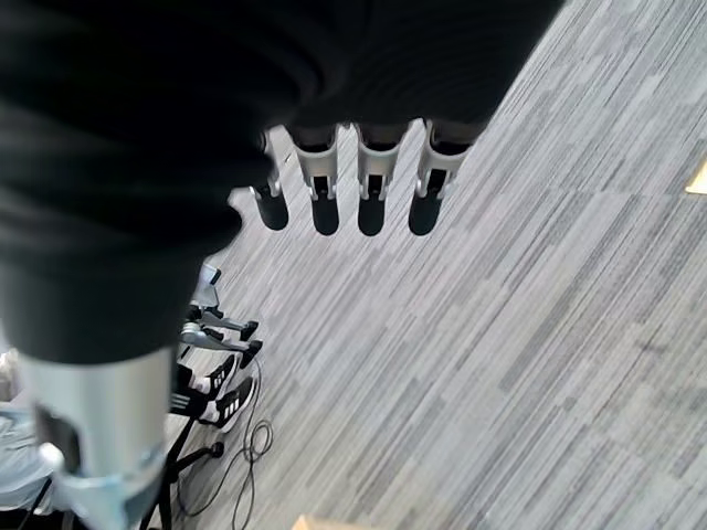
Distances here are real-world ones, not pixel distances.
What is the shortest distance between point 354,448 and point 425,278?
476mm

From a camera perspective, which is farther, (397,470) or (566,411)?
(397,470)

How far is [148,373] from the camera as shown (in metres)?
0.080

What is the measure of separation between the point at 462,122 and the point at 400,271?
96.6 centimetres

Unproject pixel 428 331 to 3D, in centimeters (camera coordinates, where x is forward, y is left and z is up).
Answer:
(85.4, -22.6, -12.6)

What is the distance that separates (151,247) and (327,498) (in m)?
0.933

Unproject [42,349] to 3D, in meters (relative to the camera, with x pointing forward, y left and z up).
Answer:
(0.067, 0.058, -0.013)

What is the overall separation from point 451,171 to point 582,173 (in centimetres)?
80.9

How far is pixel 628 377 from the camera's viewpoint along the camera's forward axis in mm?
525

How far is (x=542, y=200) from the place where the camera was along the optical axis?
31.30 inches

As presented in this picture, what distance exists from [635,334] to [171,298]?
698mm

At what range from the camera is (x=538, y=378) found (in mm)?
619

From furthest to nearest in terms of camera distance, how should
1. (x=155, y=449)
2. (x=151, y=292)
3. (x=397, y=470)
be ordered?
(x=397, y=470) → (x=155, y=449) → (x=151, y=292)

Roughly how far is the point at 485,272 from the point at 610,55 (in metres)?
0.619

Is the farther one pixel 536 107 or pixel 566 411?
pixel 536 107

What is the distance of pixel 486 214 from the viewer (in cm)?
89.8

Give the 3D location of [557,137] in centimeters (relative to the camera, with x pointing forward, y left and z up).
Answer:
(84.6, -54.0, 35.2)

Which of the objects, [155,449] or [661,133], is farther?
[661,133]

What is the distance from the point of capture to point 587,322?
0.605 meters

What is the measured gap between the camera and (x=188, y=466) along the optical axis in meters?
1.364

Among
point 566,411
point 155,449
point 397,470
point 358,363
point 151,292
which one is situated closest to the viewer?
point 151,292

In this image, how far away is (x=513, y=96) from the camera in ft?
3.385

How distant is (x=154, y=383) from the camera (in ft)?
0.273
